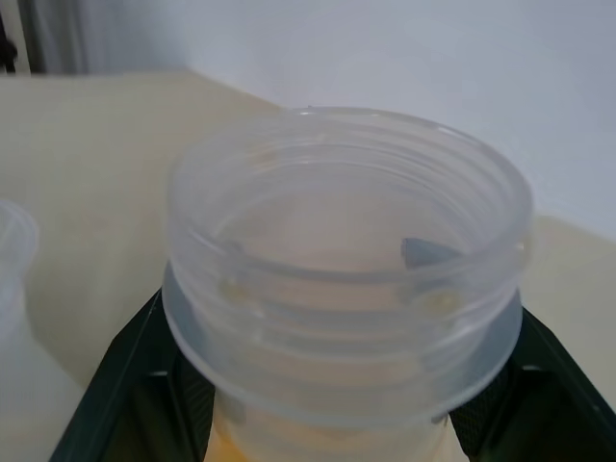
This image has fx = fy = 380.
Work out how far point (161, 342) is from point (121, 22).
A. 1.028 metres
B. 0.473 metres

A.

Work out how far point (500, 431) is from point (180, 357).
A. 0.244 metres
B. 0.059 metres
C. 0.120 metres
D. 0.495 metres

B.

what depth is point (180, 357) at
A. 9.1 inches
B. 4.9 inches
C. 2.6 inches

C.

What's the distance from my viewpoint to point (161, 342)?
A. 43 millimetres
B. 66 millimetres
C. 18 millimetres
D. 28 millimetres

B.

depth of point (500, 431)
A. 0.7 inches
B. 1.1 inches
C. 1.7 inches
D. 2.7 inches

D.

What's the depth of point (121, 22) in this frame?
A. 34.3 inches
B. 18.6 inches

A.

